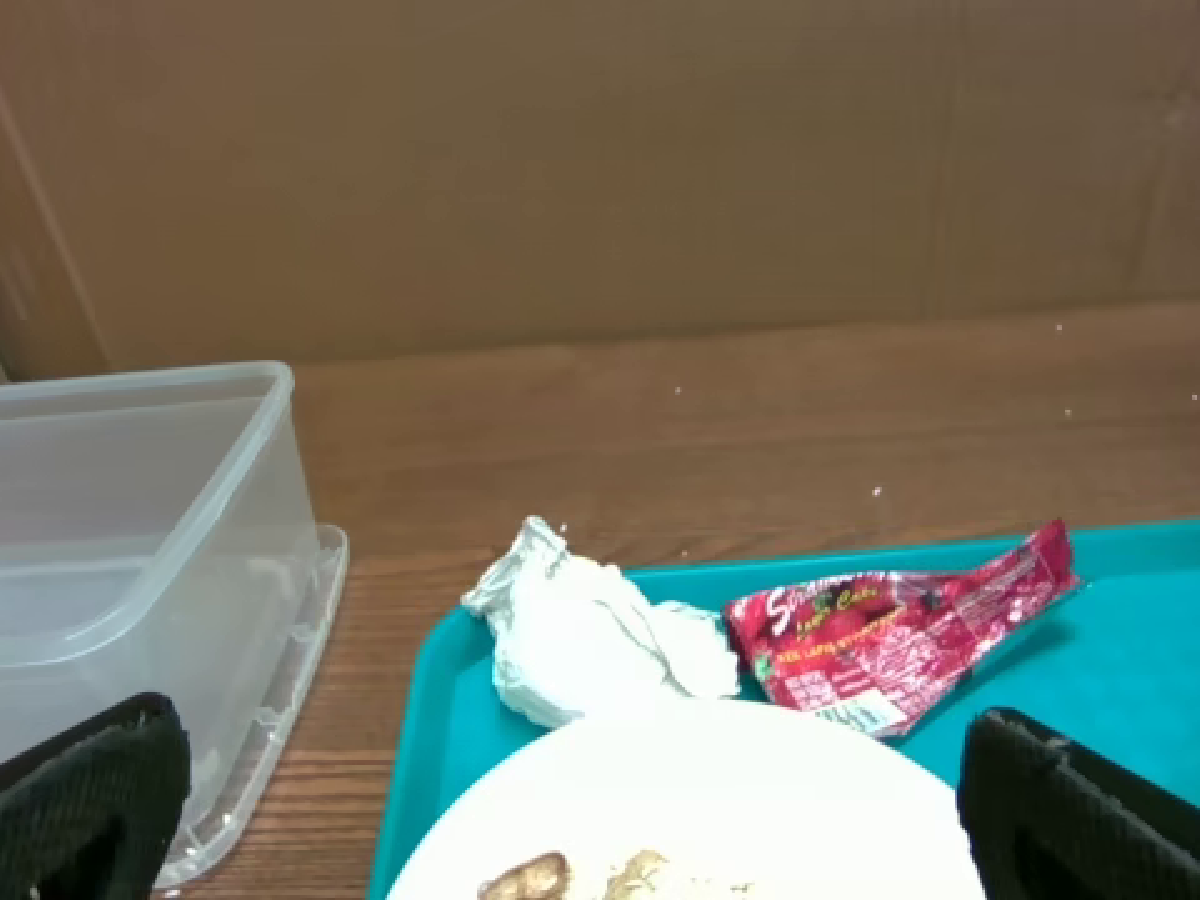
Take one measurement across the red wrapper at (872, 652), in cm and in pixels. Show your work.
Actual size ≈ 10.7 cm
Edges: (761, 680), (1038, 613)
Size in the image = √((1038 − 761)² + (680 − 613)²) = 285 px
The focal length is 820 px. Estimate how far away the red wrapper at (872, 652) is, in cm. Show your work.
Depth = focal length × actual size ÷ size in the image = 820 × 10.7 ÷ 285 = 30.8 cm
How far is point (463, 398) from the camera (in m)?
0.558
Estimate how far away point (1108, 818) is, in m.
0.070
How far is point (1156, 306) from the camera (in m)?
0.574
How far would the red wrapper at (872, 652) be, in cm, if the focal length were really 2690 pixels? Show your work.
Depth = focal length × actual size ÷ size in the image = 2690 × 10.7 ÷ 285 = 101.0 cm
